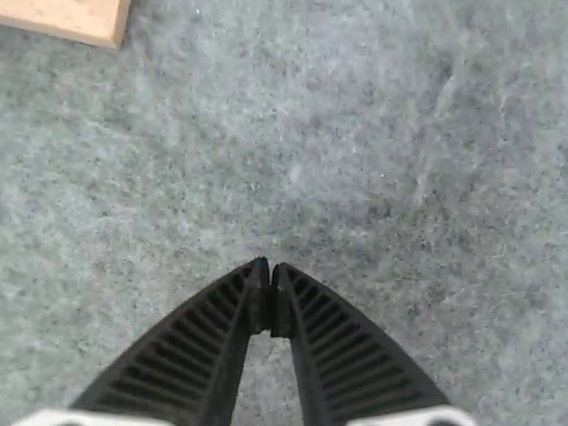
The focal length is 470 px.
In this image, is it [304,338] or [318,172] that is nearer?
[304,338]

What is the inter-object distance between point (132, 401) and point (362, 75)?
123 millimetres

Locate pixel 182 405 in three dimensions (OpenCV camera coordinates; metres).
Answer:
(-0.017, 0.033, 0.083)

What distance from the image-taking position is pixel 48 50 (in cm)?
14.8

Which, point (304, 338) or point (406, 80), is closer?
point (304, 338)

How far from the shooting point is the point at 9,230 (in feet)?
0.49

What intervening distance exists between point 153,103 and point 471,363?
141mm

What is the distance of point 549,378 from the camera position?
169 millimetres

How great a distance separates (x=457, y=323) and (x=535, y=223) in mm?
47

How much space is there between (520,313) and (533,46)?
0.10 metres

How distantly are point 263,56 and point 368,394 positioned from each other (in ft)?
0.37

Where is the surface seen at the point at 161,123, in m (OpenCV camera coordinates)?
(-0.039, -0.029, 0.152)

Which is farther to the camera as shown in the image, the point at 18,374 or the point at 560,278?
the point at 560,278

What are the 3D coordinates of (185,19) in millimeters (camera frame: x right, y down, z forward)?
(-32, -63, 153)

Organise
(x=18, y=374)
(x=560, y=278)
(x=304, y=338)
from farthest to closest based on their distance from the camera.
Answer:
1. (x=560, y=278)
2. (x=18, y=374)
3. (x=304, y=338)

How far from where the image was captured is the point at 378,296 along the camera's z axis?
161mm

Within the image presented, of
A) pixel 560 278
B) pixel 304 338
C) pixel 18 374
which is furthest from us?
pixel 560 278

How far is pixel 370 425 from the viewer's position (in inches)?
2.92

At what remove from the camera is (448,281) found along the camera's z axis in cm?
16.4

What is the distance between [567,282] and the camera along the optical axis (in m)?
0.17

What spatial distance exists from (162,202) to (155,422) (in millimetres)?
88

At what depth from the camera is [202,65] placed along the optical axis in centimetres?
15.4

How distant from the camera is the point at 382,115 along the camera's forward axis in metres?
0.16
